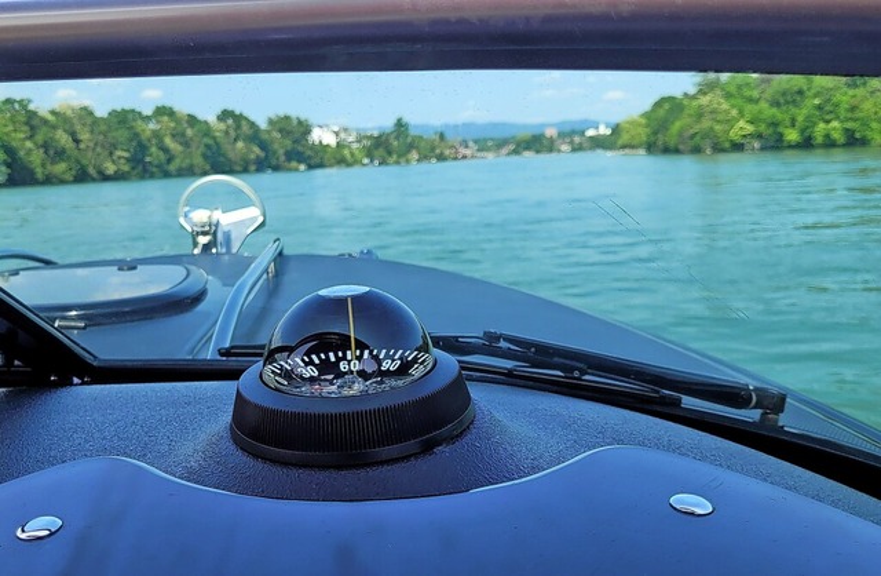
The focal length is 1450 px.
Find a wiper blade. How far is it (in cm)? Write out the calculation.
Pixel: (616, 369)
Opposite edges: (431, 336), (783, 403)
Apparent size = √((783 − 431)² + (403 − 336)²) = 358 px
Physical size ≈ 27.6 cm
Distance = focal length × physical size / apparent size = 1450 × 27.6 / 358 = 111.8 cm
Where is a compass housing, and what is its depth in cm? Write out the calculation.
Pixel: (348, 386)
Opposite edges: (236, 397), (459, 372)
Apparent size = √((459 − 236)² + (397 − 372)²) = 224 px
Physical size ≈ 14.0 cm
Distance = focal length × physical size / apparent size = 1450 × 14.0 / 224 = 90.6 cm
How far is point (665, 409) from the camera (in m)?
1.073
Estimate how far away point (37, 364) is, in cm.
116.6
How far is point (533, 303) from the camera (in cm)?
129.3
